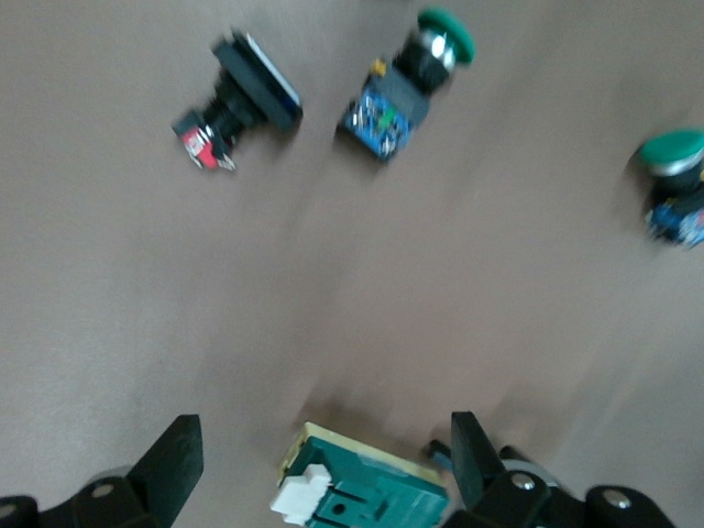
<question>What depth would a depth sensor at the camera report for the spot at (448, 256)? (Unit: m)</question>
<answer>around 0.288 m</answer>
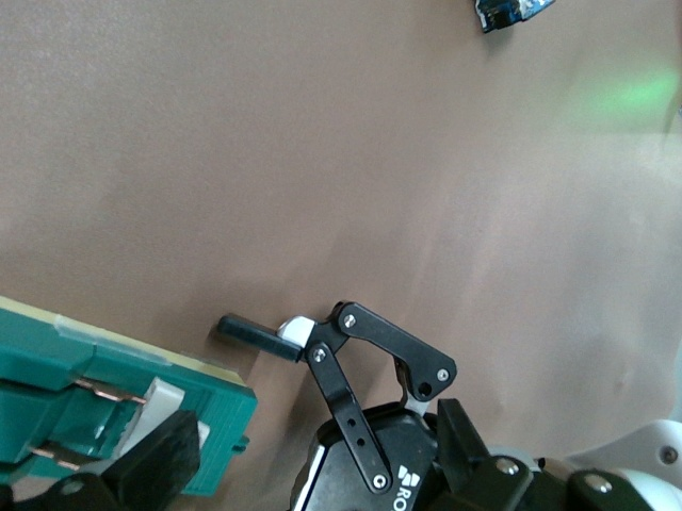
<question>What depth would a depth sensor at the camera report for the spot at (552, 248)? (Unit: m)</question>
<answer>around 0.325 m</answer>
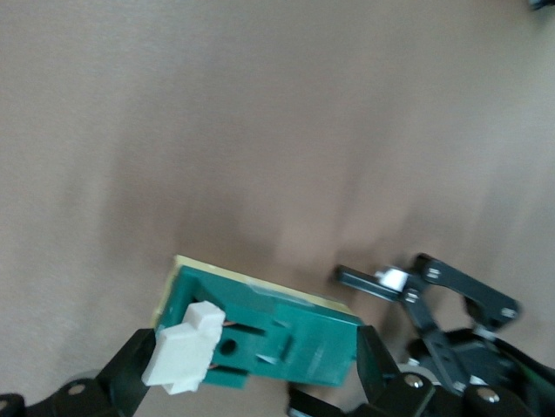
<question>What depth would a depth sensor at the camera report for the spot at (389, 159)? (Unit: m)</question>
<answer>around 0.221 m</answer>
